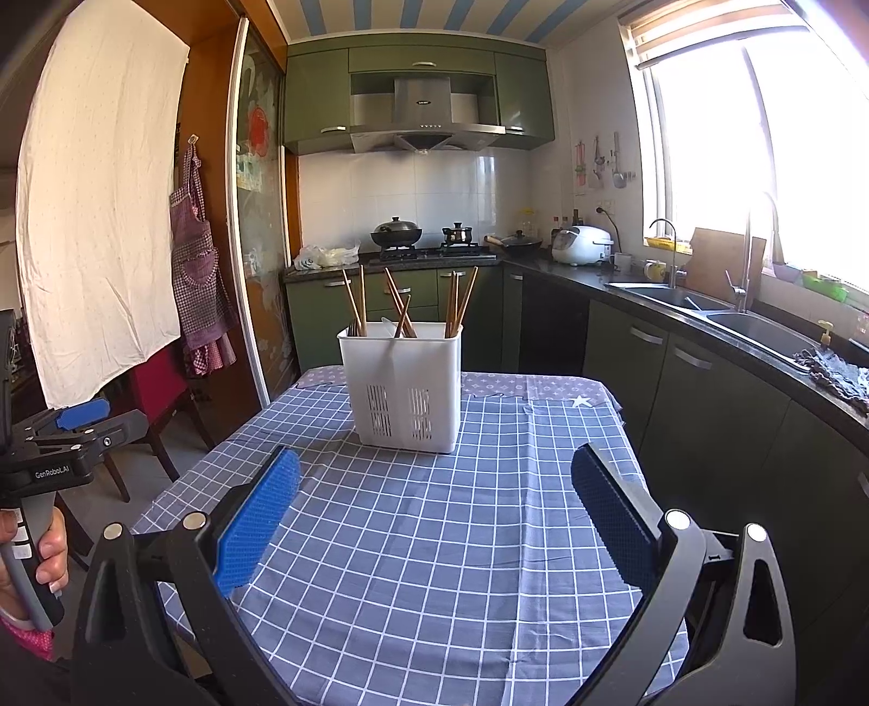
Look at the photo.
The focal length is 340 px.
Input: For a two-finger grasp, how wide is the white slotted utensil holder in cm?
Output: Close to 14 centimetres.
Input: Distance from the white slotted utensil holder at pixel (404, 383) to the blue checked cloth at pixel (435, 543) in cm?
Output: Around 18 centimetres, point to point.
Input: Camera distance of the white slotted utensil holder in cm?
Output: About 39 centimetres from the camera.
